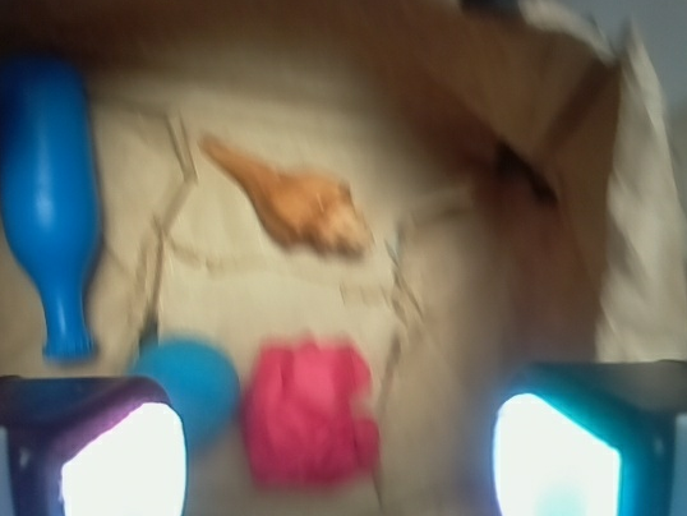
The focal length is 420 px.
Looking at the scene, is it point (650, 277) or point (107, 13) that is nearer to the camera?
point (650, 277)

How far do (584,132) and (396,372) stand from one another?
11.8 centimetres

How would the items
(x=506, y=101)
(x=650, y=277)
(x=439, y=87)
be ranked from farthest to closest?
(x=439, y=87), (x=506, y=101), (x=650, y=277)

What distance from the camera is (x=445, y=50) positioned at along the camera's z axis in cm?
14.8

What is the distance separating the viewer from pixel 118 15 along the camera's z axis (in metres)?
0.16

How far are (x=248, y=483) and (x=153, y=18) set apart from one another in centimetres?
19.3

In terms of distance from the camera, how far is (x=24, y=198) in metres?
0.14

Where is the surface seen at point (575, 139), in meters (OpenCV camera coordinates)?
(0.072, -0.036, 0.129)

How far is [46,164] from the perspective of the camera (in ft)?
0.47

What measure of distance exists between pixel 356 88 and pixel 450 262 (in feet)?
0.30

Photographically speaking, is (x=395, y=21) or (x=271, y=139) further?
(x=271, y=139)

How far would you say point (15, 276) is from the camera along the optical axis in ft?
0.51

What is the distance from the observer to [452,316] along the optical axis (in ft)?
0.65

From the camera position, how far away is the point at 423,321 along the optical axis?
19.4 centimetres

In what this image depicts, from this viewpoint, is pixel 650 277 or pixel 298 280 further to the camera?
pixel 298 280

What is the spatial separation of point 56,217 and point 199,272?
5.7cm

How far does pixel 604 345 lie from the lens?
0.10m

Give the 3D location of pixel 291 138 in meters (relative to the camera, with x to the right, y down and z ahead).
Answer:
(-0.024, -0.056, 0.196)

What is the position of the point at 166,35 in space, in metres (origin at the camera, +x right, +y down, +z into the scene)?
(-0.076, -0.096, 0.173)

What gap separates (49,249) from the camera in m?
0.14

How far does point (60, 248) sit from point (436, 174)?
164 mm

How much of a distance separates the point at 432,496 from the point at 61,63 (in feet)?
0.77

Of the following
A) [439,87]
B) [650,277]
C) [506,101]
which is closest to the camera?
[650,277]
